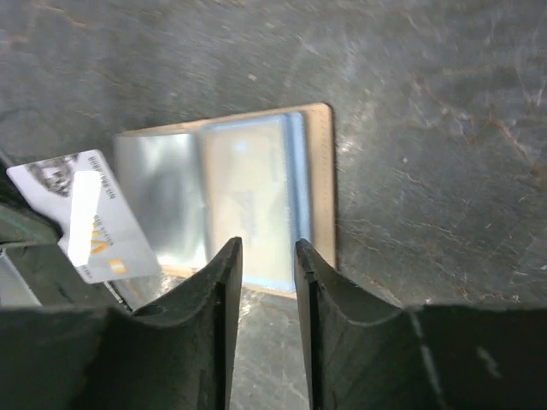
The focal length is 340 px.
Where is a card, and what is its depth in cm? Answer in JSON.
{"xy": [73, 188], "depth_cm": 17.7}
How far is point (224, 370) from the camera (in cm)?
8.7
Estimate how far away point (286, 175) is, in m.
0.18
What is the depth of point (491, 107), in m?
0.13
